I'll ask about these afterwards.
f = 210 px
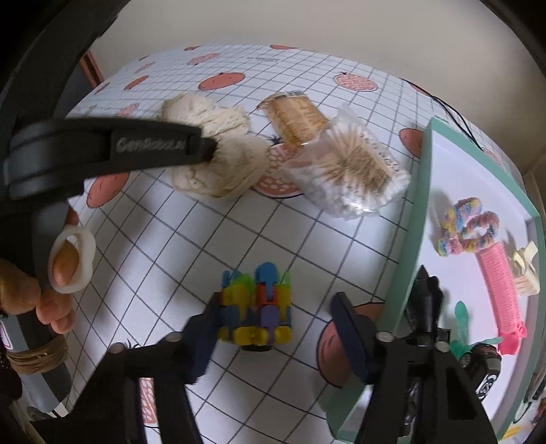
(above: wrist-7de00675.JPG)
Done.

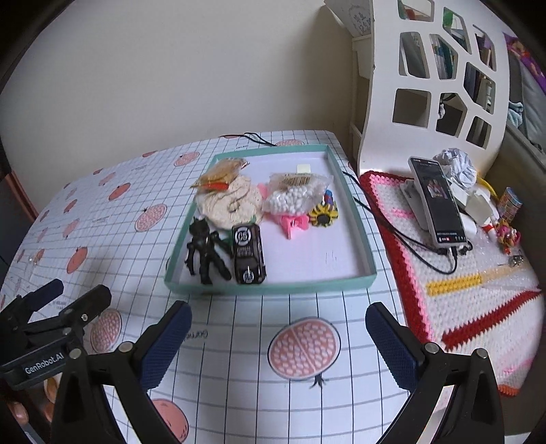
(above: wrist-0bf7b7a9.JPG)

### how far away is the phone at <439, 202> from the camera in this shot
About 10.1 inches.

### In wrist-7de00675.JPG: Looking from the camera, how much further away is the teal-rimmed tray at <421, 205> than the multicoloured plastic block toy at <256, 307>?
About 1.0 inches.

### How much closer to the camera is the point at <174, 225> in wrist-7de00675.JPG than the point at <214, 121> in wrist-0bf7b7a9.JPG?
16.4 inches.

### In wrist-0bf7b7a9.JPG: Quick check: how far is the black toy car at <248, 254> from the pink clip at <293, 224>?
About 3.1 inches.

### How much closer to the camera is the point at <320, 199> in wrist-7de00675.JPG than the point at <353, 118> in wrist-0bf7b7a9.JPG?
15.8 inches.

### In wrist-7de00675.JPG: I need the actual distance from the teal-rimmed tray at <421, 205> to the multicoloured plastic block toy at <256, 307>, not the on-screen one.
About 5.1 inches.

